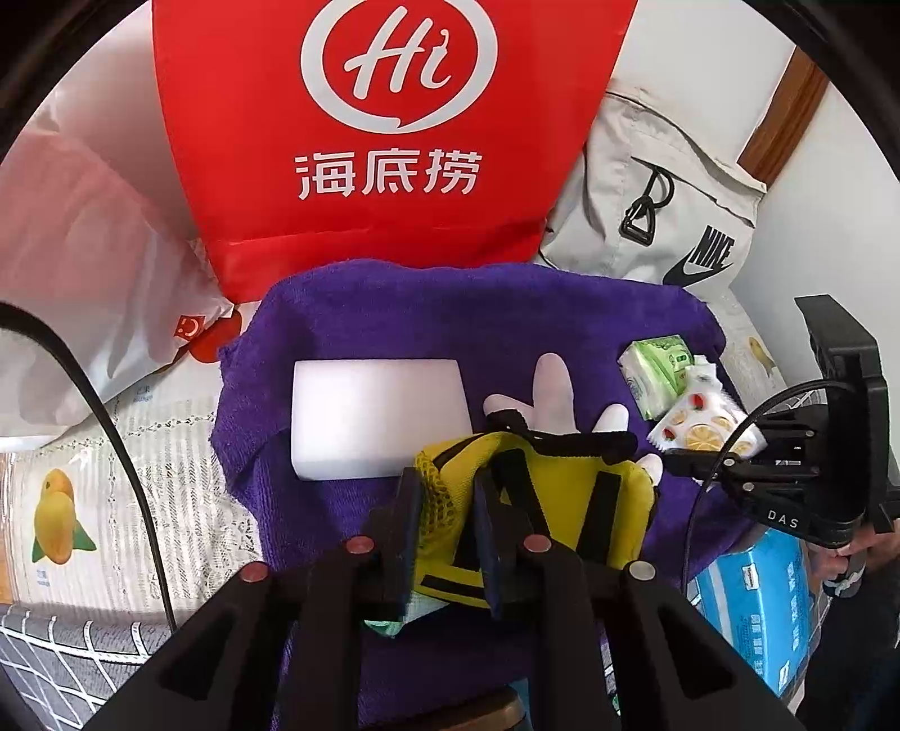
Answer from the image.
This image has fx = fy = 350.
Input: Going by the photo, to move the purple towel at 498,318 to where the white sponge block at 360,417 is, would you go right or left?
Output: Left
Input: Which way sideways should the yellow pouch move so that it sits halfway across the photo horizontally?
Output: Left
Input: Would you say the white sponge block at 360,417 is closer to the viewer than the purple towel at 498,318, or farther from the viewer?
Output: Closer
Input: The yellow pouch is where the purple towel at 498,318 needs to go. Does it have to move closer to the camera or farther from the camera?
Output: Closer
Input: To bring the purple towel at 498,318 over to the yellow pouch, does the robot need to move it down or up in the image?
Output: Down
Input: Is the white sponge block at 360,417 narrow enough to fit between the fingers when they open to 0.13 m? Reply YES or NO.
Output: YES
